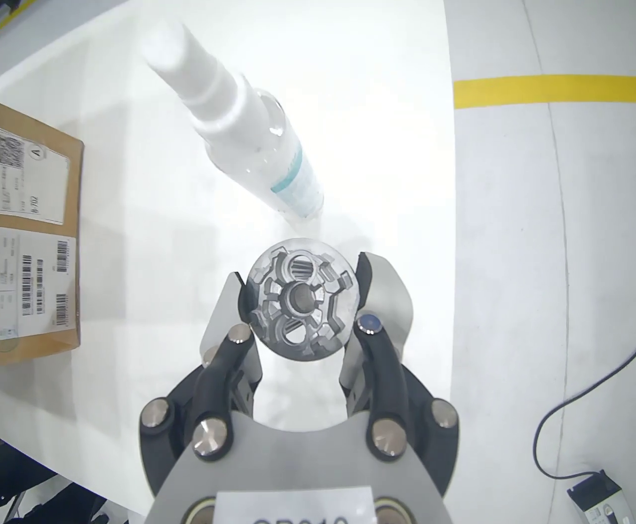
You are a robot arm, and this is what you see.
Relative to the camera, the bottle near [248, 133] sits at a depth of 89mm.
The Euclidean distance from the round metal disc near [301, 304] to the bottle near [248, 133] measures 74mm.
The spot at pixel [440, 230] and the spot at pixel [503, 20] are 1159mm apart.
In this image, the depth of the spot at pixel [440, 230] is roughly 173mm.
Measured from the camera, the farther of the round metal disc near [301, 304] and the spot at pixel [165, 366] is the spot at pixel [165, 366].
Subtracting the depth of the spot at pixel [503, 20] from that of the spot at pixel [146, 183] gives -528mm.
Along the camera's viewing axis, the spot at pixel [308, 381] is 191mm out.
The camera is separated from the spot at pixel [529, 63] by 718mm.
